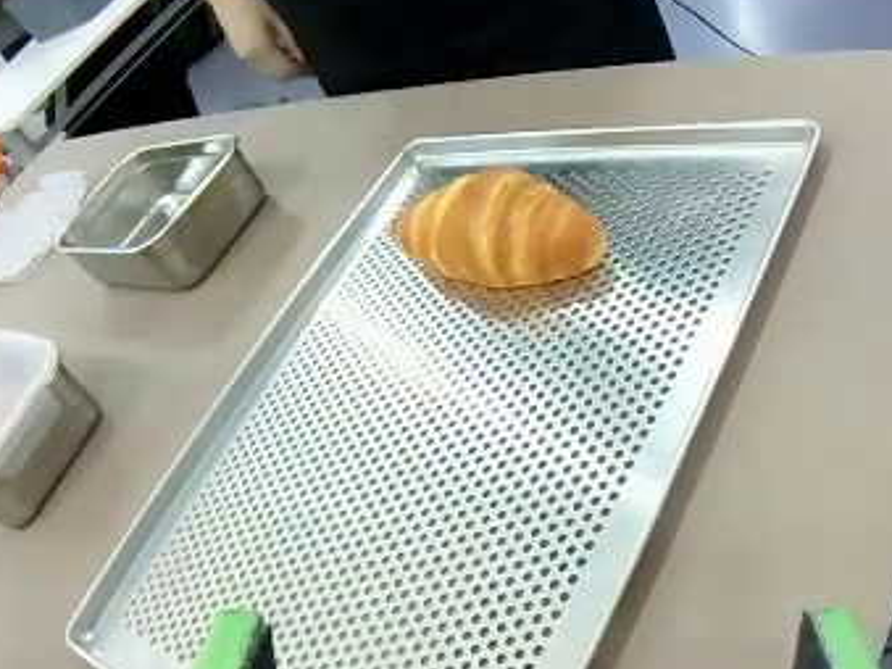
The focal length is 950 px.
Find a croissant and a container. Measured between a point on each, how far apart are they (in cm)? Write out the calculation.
Croissant: pixel (503, 230), depth ≈ 49.0 cm
Container: pixel (11, 446), depth ≈ 56.4 cm
Gap across the image ≈ 35.1 cm
Depth gap = 56.4 - 49.0 = 7.4 cm
Total distance = √(gap across the image² + depth gap²) = √(35.1² + 7.4²) = 35.9 cm
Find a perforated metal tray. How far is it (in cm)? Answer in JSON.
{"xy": [427, 475], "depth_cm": 45.5}
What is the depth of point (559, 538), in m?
0.397
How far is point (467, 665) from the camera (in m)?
0.377
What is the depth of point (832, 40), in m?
2.029
